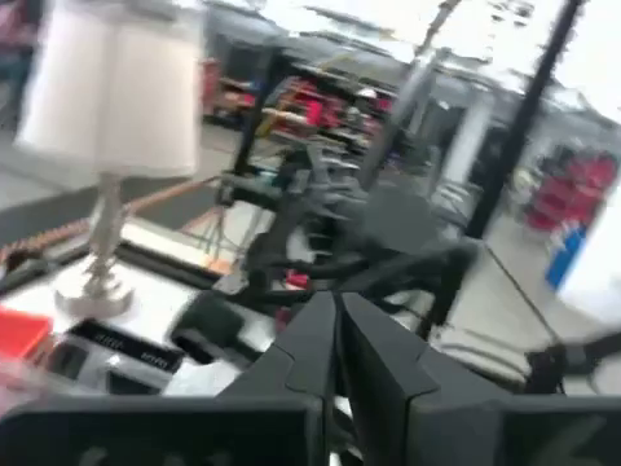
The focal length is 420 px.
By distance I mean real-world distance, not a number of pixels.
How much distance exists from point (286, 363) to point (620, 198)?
14.673 ft

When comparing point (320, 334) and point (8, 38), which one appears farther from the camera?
point (8, 38)

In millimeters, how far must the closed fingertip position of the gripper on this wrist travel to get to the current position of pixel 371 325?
26

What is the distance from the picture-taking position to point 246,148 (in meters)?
1.24

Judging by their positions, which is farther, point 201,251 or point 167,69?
point 201,251

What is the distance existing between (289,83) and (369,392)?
1.24 metres

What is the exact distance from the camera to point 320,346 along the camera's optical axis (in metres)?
0.07

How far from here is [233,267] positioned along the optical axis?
1004 mm

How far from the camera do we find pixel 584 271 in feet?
12.93

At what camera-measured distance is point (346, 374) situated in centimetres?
9.5

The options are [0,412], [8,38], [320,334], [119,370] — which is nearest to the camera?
[320,334]

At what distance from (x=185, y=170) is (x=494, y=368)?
2.597 ft

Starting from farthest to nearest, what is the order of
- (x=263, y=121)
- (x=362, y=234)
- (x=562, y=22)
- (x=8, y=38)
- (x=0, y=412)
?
(x=8, y=38)
(x=263, y=121)
(x=562, y=22)
(x=0, y=412)
(x=362, y=234)

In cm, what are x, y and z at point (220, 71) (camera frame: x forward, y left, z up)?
(476.4, 103.0, 183.9)

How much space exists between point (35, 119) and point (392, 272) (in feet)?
1.67

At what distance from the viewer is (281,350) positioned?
0.235 feet

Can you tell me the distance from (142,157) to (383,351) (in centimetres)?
57.1

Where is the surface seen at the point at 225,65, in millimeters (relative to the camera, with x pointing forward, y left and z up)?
(4733, 964, 1900)

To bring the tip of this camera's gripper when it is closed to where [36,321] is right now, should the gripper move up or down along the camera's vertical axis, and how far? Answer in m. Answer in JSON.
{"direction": "down", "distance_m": 0.100}

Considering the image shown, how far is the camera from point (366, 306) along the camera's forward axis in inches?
3.77

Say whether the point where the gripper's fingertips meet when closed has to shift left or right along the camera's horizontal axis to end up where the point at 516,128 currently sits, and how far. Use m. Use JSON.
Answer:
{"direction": "right", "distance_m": 0.340}

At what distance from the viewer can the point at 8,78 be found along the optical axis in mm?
3720

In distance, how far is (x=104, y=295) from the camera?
704mm

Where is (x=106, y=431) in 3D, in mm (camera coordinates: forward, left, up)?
(34, 17, -17)

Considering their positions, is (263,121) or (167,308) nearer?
(167,308)

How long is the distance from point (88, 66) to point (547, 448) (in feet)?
1.98

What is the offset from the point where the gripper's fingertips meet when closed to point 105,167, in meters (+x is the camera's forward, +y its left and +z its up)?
(0.436, 0.278, 0.106)
